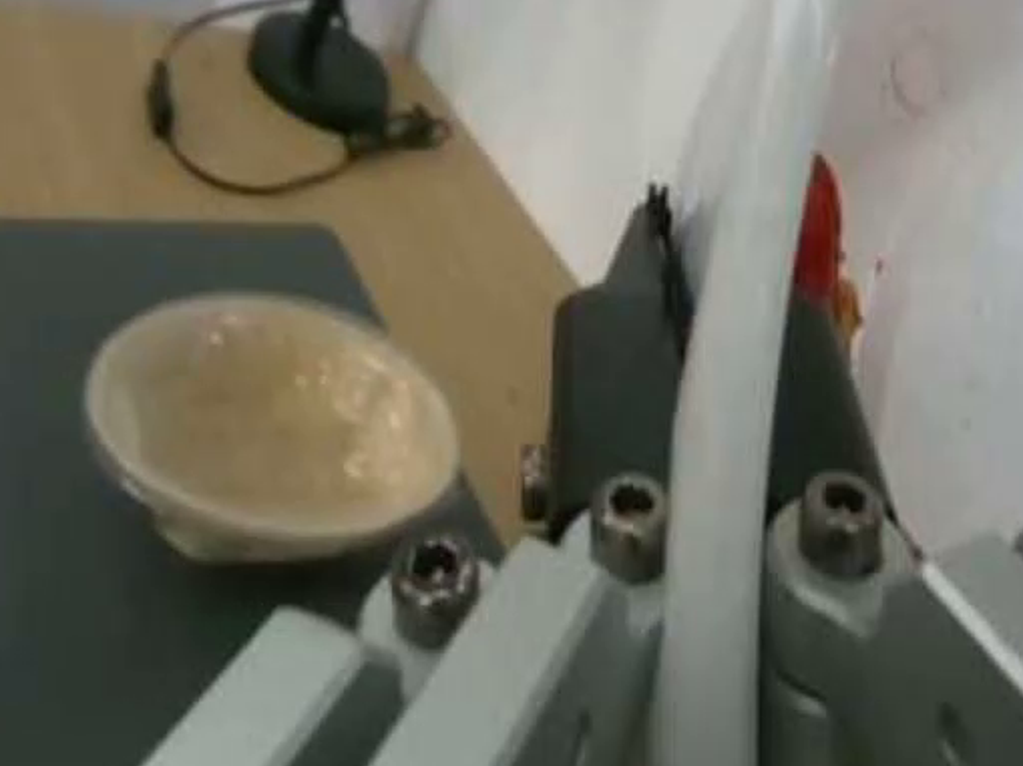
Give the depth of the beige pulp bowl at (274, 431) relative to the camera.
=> 62 cm
